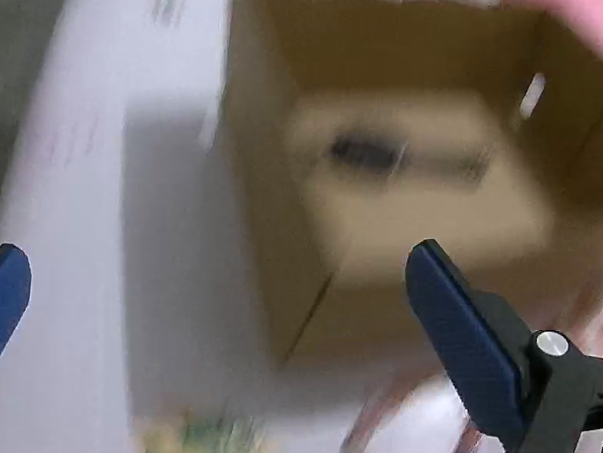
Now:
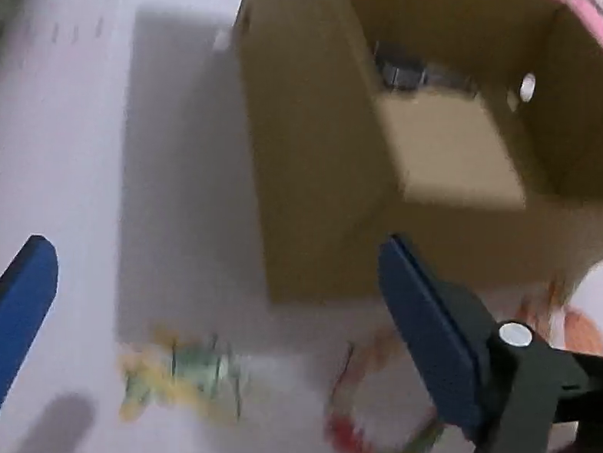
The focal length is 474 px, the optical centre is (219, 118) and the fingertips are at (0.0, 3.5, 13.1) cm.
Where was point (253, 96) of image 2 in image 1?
[237, 174]
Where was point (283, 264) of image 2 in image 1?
[280, 333]
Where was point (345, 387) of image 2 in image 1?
[356, 442]
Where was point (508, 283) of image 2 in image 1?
[531, 304]
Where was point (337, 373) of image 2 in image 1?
[346, 430]
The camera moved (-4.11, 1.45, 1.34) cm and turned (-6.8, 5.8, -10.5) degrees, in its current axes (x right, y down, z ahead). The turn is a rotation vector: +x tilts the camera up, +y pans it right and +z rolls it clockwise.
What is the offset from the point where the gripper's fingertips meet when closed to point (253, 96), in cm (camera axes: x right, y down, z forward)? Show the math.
Match in image 1: (237, 174)
Lens distortion: small
Without the rotation = (237, 174) rotated by (6.8, -5.8, 10.5) degrees = (184, 116)
Shift in x = 184 - 253 = -69 px
Pixels from centre = 184 - 219 = -35 px
Depth = (focal length * move right - pixels from centre * move ahead) / shift = (474 * (-4.11) - (-35) * 1.34) / (-69) = (-1948.14 - (-46.9)) / (-69) = -1901.24 / (-69) = 27.6 cm
Right of the camera = (x - centre x) * depth / focal length = (253 - 219) * 27.6 / 474 = 2.0 cm
Down from the camera = (y - centre y) * depth / focal length = (96 - 118) * 27.6 / 474 = -1.3 cm
From the fingertips = (right, down, depth) - fingertips = (2.0, -1.3, 27.6) - (0.0, 3.5, 13.1) = (2.0, -4.8, 14.5) cm
If I closed now, would that point be between the fingertips? no
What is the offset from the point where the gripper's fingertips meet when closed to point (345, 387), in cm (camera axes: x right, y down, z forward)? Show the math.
Match in image 1: (356, 442)
Lens distortion: large, but it mostly cancels out here
Without the rotation = (356, 442) rotated by (6.8, -5.8, 10.5) degrees = (247, 374)
Shift in x = 247 - 345 = -98 px
Pixels from centre = 247 - 219 = 28 px
Depth = (focal length * move right - pixels from centre * move ahead) / shift = (474 * (-4.11) - 28 * 1.34) / (-98) = (-1948.14 - 37.52) / (-98) = -1985.66 / (-98) = 20.3 cm
Right of the camera ≈ 6.3 cm
Down from the camera ≈ 13.4 cm
From the fingertips = (right, down, depth) - fingertips = (6.3, 13.4, 20.3) - (0.0, 3.5, 13.1) = (6.3, 9.9, 7.2) cm
If I closed now, would that point be between the fingertips? no
